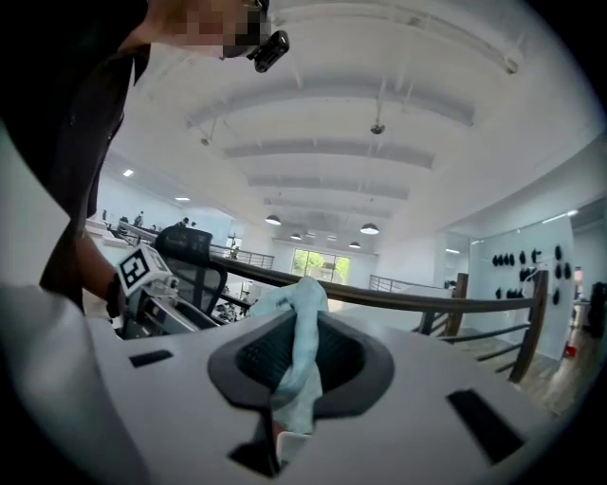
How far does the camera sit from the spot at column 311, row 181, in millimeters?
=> roughly 4353 mm
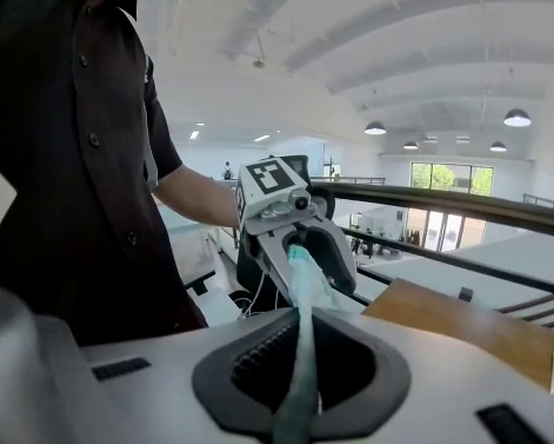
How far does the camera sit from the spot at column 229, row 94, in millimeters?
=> roughly 3613 mm
